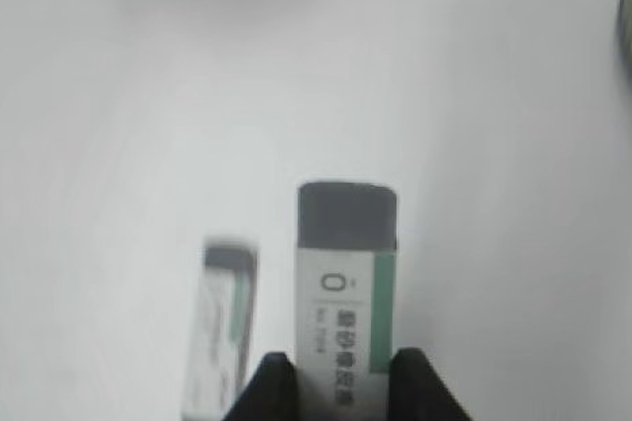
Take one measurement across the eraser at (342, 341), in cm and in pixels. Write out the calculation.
Actual size ≈ 1.5 cm
Edges: (297, 341), (391, 341)
Size in pixels = 391 - 297 = 94 px
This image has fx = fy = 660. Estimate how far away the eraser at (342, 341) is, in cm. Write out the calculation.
Distance = focal length * actual size / size in pixels = 660 * 1.5 / 94 = 10.5 cm
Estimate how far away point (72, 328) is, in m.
0.22
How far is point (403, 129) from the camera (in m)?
0.22
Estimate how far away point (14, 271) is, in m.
0.21
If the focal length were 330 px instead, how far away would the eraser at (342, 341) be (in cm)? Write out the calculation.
Distance = focal length * actual size / size in pixels = 330 * 1.5 / 94 = 5.3 cm
